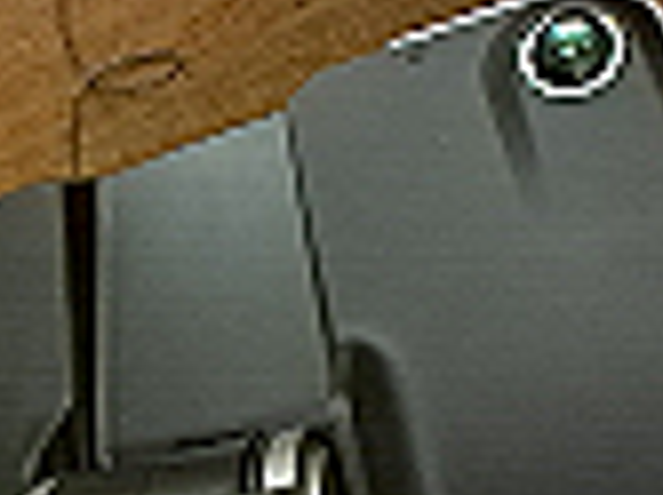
Where along the depth axis is the surface at (155, 19), counting from the camera?
Answer: 32.4 inches
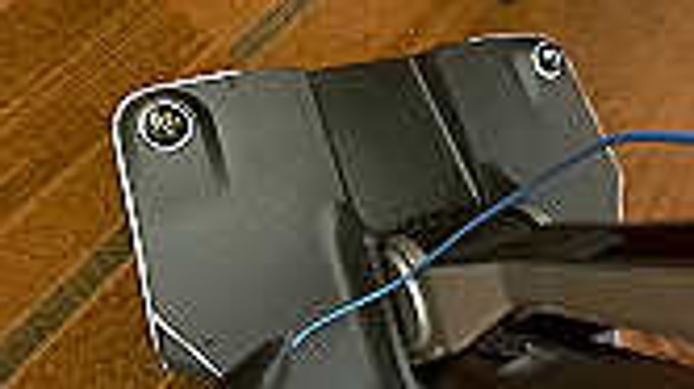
Where along the depth axis is the surface at (181, 173), counting from the camera?
Answer: 15.5 inches
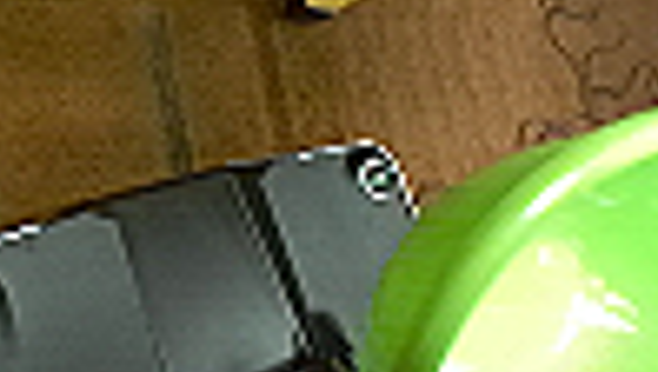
Where along the depth axis is the surface at (302, 308), counting from the camera?
Answer: 29.0 inches
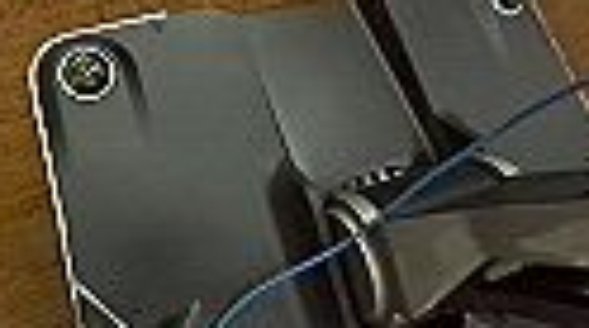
Where along the depth axis is the surface at (496, 183), counting from the camera?
Answer: 14.9 inches
